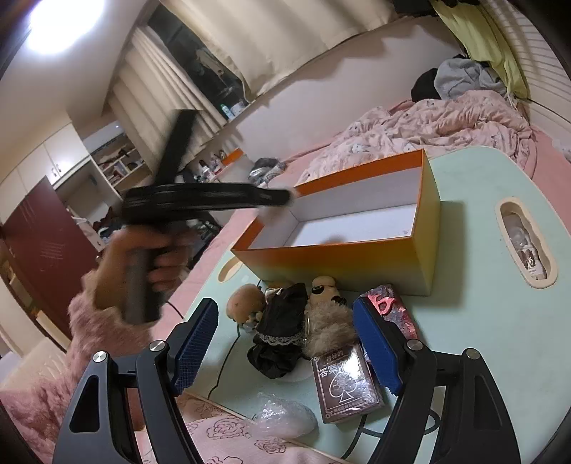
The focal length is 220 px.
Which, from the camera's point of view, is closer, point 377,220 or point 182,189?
point 182,189

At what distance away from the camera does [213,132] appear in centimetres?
154.5

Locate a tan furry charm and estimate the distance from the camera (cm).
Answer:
[328,321], 14.6 cm

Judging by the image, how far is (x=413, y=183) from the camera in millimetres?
215

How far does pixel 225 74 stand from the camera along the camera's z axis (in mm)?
1566

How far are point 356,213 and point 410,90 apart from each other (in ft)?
4.156

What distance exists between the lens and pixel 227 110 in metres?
1.518

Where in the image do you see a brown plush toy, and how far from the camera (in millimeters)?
(246, 303), 257 millimeters

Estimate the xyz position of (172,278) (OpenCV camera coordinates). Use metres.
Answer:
(-0.109, 0.035, 0.190)

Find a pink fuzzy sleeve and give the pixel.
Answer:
[104, 332]

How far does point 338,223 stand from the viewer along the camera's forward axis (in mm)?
304

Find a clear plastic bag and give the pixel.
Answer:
(286, 414)

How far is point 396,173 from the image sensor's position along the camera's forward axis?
22.0 cm

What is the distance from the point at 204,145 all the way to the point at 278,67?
0.947 metres

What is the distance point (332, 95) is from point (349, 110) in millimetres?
152

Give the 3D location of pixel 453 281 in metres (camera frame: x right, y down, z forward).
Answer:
(0.137, 0.032, 0.139)

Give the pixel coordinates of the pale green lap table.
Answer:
(475, 250)

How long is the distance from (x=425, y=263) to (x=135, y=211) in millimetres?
228

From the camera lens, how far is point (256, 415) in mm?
156

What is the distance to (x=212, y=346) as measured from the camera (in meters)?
0.279

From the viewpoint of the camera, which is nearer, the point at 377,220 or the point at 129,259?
the point at 129,259

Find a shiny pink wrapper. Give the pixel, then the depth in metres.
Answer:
(389, 303), 0.140 metres

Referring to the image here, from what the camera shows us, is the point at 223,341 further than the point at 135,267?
Yes
